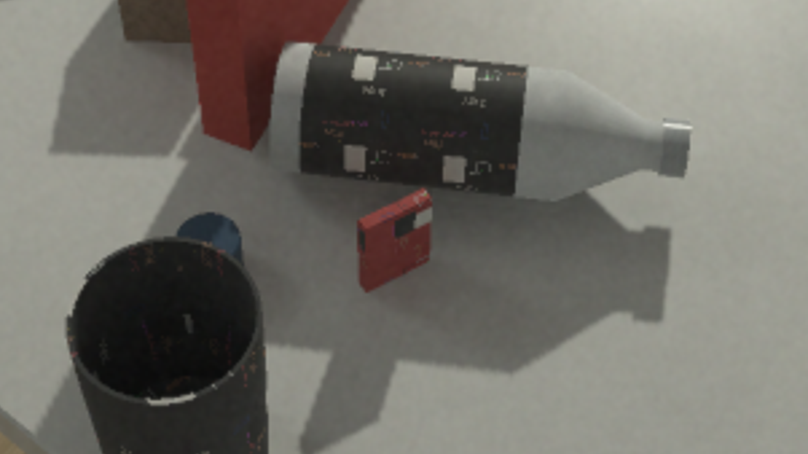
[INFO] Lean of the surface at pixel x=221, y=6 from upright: 0°
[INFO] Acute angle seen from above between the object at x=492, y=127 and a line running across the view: 7°
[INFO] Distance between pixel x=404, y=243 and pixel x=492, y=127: 72mm
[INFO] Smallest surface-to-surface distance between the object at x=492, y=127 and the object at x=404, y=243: 24mm
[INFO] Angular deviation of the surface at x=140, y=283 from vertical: 1°
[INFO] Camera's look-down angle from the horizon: 55°
